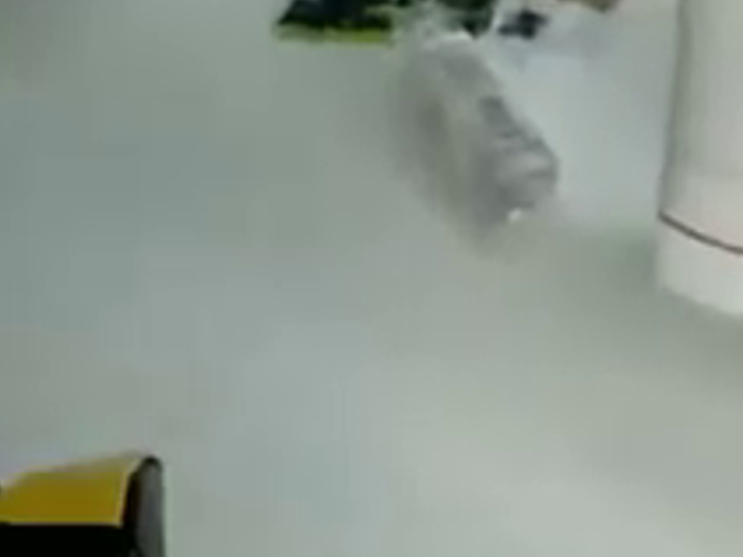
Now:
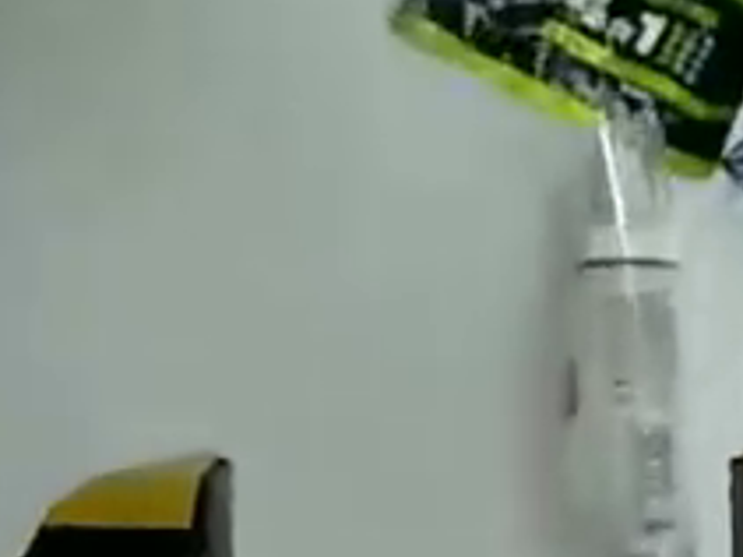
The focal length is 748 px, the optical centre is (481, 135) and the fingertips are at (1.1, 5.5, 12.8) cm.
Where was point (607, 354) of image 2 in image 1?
[449, 79]
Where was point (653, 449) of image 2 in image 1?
[491, 106]
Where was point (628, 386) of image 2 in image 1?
[469, 88]
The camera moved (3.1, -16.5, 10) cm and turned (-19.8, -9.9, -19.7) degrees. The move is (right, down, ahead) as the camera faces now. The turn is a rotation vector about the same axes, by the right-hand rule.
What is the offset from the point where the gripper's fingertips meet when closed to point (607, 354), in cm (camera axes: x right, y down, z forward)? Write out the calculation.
In image 1: (449, 79)
Lens distortion: small
With the camera's turn undone = (449, 79) rotated by (19.8, 9.9, 19.7) degrees = (651, -182)
Parallax in y = -182 − 354 = -536 px
Pixels from centre = -182 − 135 = -317 px
Depth = (focal length × move down − pixels from centre × move ahead) ÷ parallax = (748 × (-16.5) − (-317) × 10) ÷ (-536) = (-12342 − (-3170)) ÷ (-536) = -9172 ÷ (-536) = 17.1 cm
Right of the camera ≈ 3.0 cm
Down from the camera ≈ 5.2 cm
From the fingertips = (right, down, depth) − fingertips = (3.0, 5.2, 17.1) − (1.1, 5.5, 12.8) = (1.9, -0.3, 4.3) cm
Between the fingers? no
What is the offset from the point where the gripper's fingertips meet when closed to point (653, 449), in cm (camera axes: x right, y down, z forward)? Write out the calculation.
In image 1: (491, 106)
Lens distortion: large, but it mostly cancels out here
With the camera's turn undone = (491, 106) rotated by (19.8, 9.9, 19.7) degrees = (684, -136)
Parallax in y = -136 − 449 = -585 px
Pixels from centre = -136 − 135 = -271 px
Depth = (focal length × move down − pixels from centre × move ahead) ÷ parallax = (748 × (-16.5) − (-271) × 10) ÷ (-585) = (-12342 − (-2710)) ÷ (-585) = -9632 ÷ (-585) = 16.5 cm
Right of the camera ≈ 4.1 cm
Down from the camera ≈ 7.5 cm
From the fingertips = (right, down, depth) − fingertips = (4.1, 7.5, 16.5) − (1.1, 5.5, 12.8) = (3.0, 2.0, 3.7) cm
Between the fingers? no
